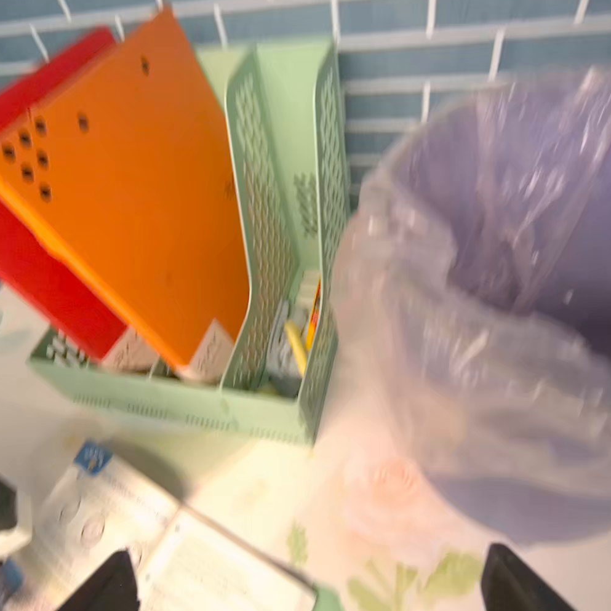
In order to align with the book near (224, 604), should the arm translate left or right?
Left, as far as I can tell.

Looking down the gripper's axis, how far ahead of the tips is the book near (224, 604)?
Approx. 167 mm.

